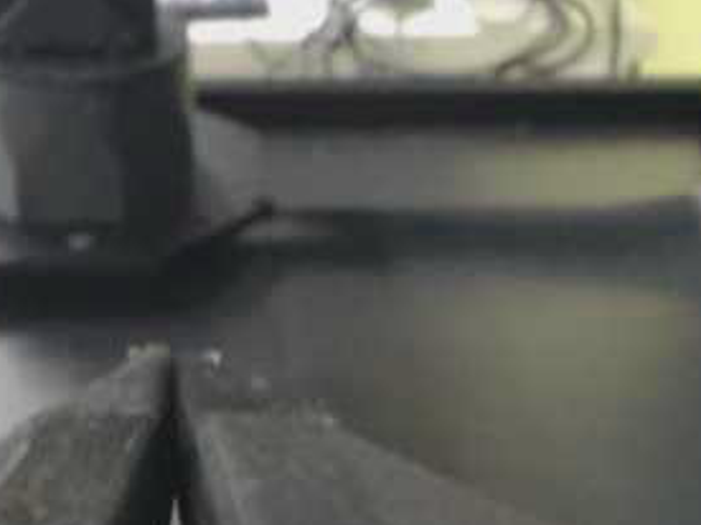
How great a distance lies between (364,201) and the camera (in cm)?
88.8

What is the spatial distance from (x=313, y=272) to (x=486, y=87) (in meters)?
0.233

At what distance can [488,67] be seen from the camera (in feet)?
4.092

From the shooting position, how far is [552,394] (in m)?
0.724

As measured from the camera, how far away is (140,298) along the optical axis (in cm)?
78.0

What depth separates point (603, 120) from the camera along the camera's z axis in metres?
1.000

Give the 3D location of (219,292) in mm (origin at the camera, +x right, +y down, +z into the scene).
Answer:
(-62, 14, 789)

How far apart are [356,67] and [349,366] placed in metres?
0.512

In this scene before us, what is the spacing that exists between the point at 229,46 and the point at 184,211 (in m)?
0.409

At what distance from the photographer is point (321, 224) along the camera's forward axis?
2.820 feet

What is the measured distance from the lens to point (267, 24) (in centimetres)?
123.9

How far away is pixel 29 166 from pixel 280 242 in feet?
0.469

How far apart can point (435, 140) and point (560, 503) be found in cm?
35.2

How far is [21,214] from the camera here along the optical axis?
0.774 m

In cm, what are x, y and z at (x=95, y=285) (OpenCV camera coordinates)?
(-12.2, 1.1, 78.8)

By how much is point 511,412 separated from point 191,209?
0.202 metres

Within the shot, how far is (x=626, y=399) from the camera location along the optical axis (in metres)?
0.723

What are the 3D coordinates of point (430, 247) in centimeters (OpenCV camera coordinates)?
(4.0, -0.8, 84.2)
